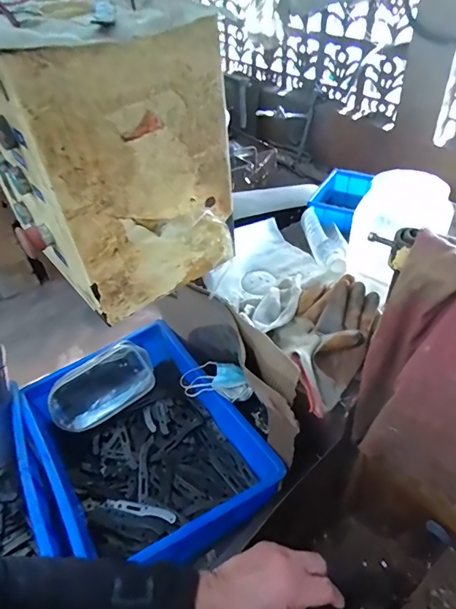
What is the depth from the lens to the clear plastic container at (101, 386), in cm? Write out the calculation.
Edge pixels: (51, 420), (149, 357)
Real span parallel to the image plane ≈ 22.7 cm
Span in the image = √((149 − 51)² + (420 − 357)²) = 117 px
Focal length ≈ 410 px
Distance from the camera = focal length × real span / span in the image = 410 × 22.7 / 117 = 79.5 cm
